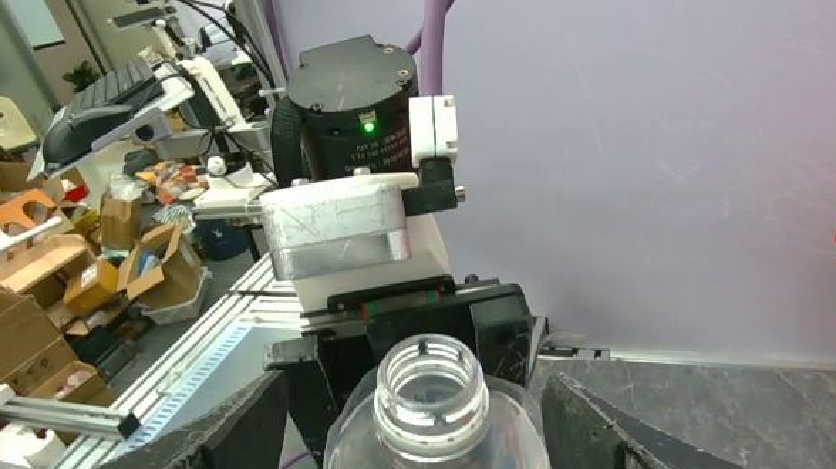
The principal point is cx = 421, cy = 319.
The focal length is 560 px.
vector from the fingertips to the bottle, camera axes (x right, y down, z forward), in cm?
(0.6, 2.0, -0.3)

